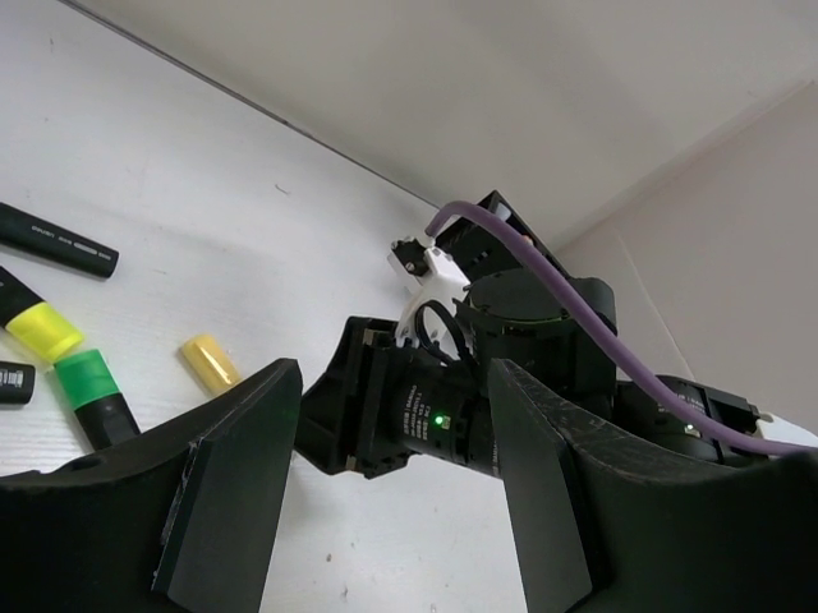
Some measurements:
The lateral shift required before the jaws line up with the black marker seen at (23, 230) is twenty-four centimetres to the left.
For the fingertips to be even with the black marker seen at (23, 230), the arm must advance sixteen centimetres.
